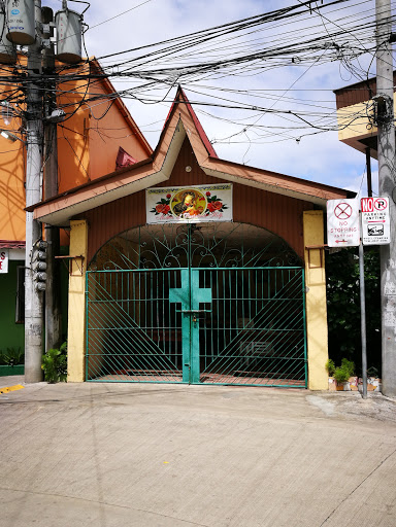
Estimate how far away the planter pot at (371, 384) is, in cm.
802.3
